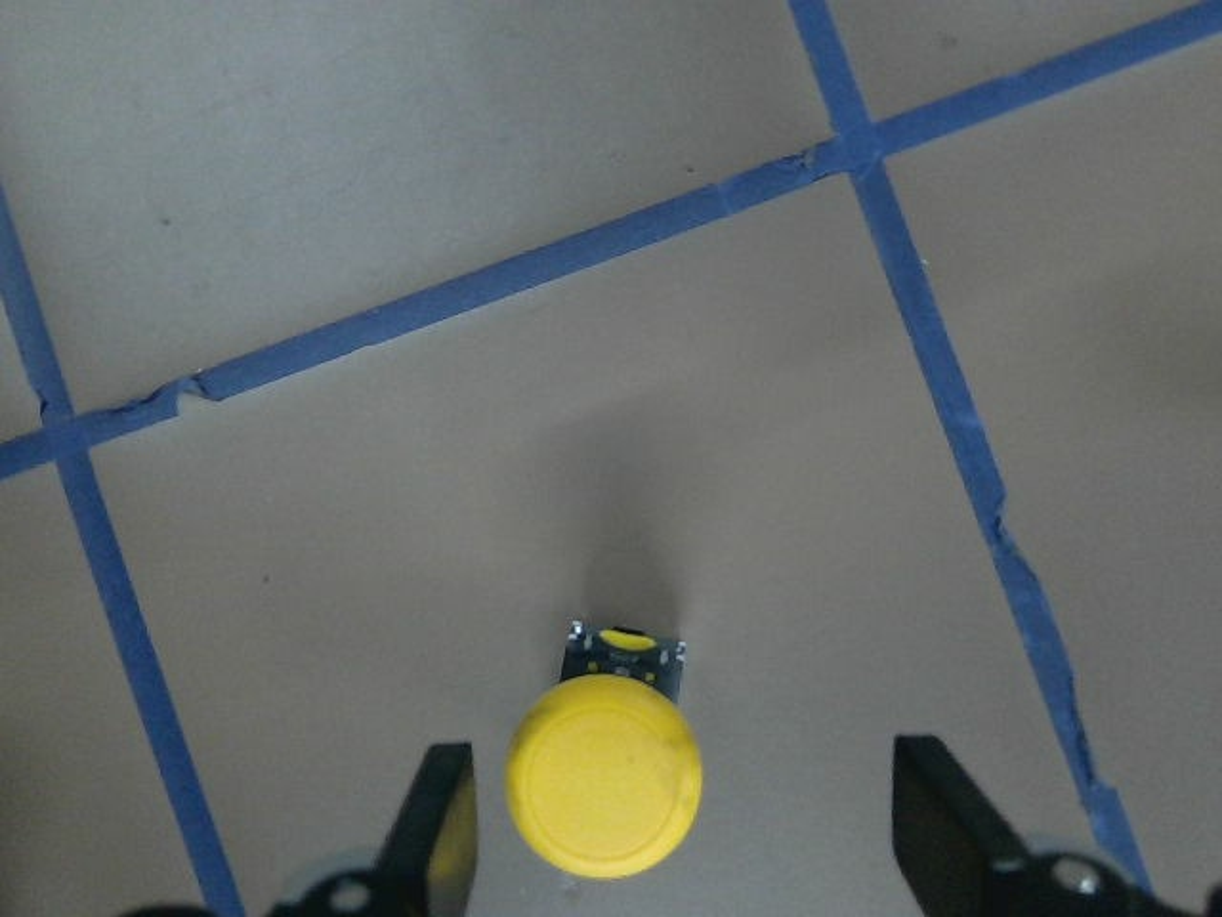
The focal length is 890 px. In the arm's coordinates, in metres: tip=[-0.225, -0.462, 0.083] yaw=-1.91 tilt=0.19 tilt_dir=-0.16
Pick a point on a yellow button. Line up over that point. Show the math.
Yellow button: at (604, 755)
Going straight down, the gripper lands at: (678, 765)
Gap right in the picture ≈ -0.014 m
Gap up in the picture ≈ 0.003 m
Picture right, in the arm's axes = (cos(yaw), sin(yaw)) = (cos(-1.91), sin(-1.91)) = (-0.333, -0.943)
Picture up, in the arm's axes = (-sin(yaw), cos(yaw)) = (0.943, -0.333)
Move = gap right × picture right + gap up × picture up = -0.014 × (-0.333, -0.943) + 0.003 × (0.943, -0.333) = (0.007, 0.012) m
Target = tip + move = (-0.225, -0.462) + (0.007, 0.012) = (-0.218, -0.450) m
Length of the move = √(0.007² + 0.012²) = 0.014 m
Lined up to begin with (within 0.02 m)? 0.014 < 0.02, so yes
